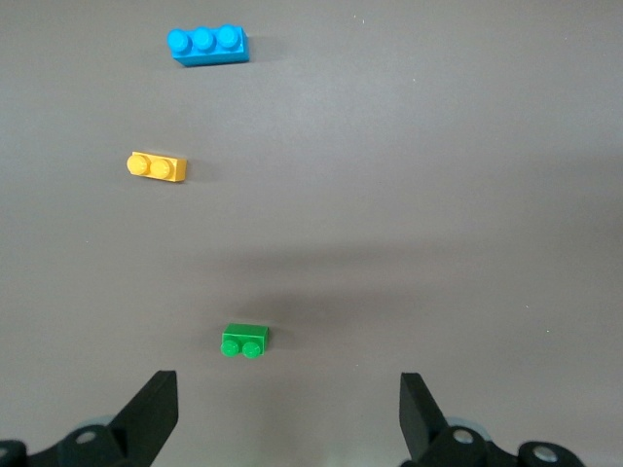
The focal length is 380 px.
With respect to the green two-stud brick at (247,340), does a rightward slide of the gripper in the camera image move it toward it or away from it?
away from it
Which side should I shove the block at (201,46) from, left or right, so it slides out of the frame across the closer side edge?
right
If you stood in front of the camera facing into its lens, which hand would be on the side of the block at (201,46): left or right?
right
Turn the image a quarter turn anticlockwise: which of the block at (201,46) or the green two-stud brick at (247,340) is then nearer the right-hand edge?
the green two-stud brick
